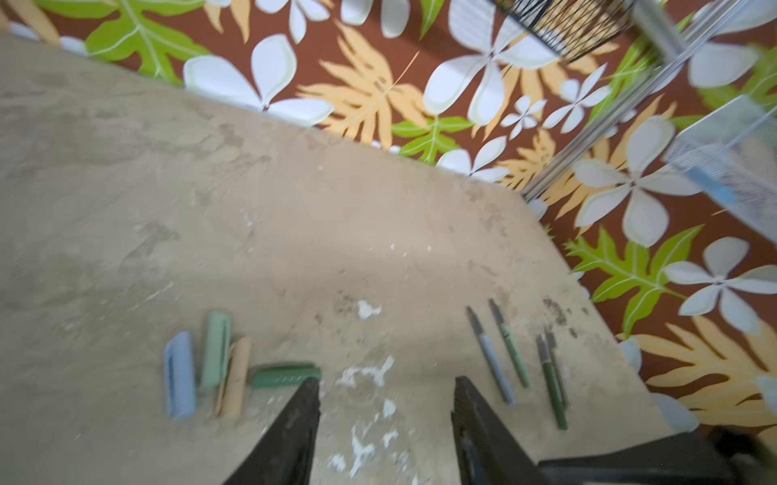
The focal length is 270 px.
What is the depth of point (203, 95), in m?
0.405
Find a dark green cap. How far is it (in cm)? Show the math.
Position in the image: (286, 374)
Opposite edges: (249, 378), (321, 371)
Size in pixels = √((321 − 249)² + (378 − 371)²) = 72 px
True size ≈ 5.9 cm
Depth = focal length × true size ÷ size in pixels = 270 × 5.9 ÷ 72 = 22.1 cm
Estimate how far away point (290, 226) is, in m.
0.340
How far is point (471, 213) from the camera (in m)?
0.573
